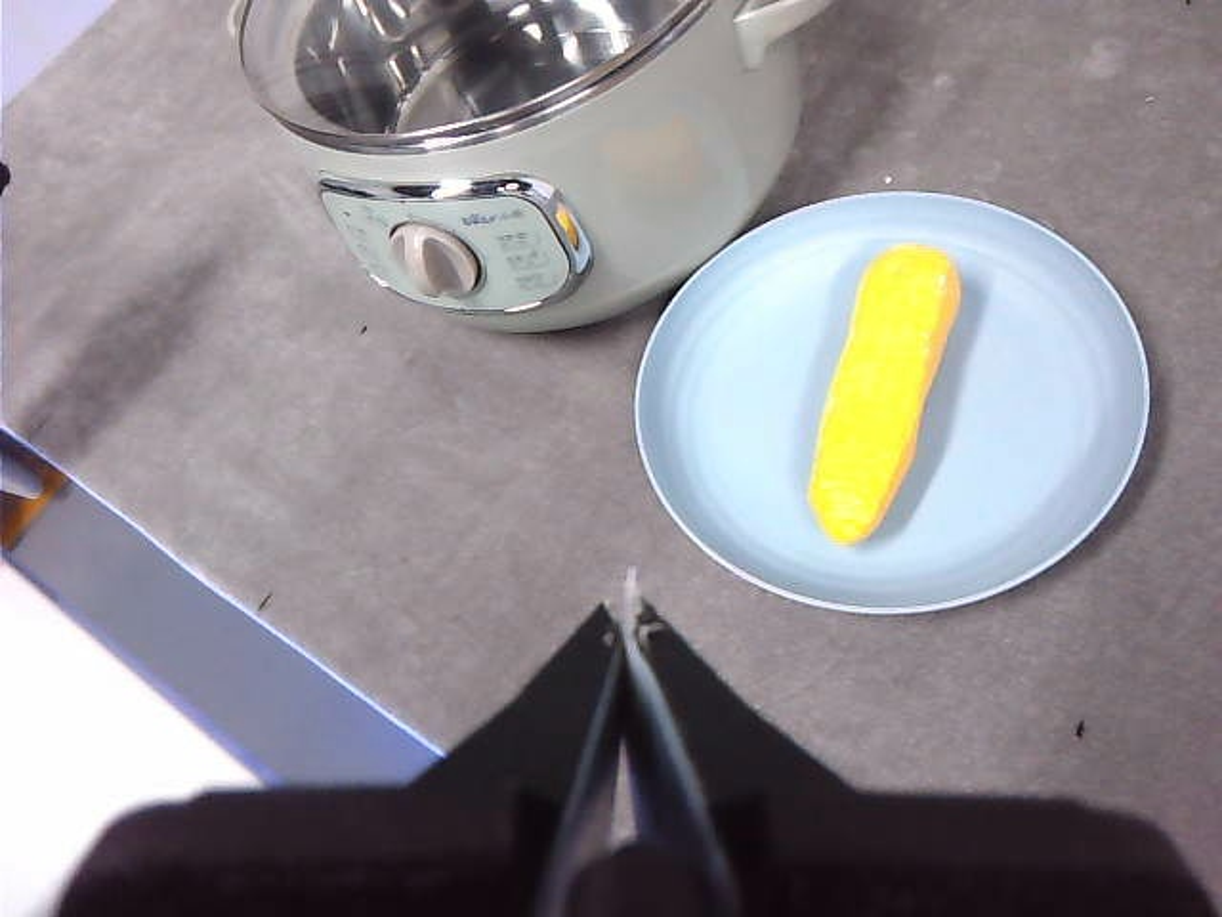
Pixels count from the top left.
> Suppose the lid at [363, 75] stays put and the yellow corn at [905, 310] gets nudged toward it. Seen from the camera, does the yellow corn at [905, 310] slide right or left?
Left.
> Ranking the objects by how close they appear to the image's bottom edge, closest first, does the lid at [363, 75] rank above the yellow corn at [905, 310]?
No.
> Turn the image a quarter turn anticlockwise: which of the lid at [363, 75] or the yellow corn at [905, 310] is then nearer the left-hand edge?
The lid.
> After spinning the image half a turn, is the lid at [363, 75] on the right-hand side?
Yes.
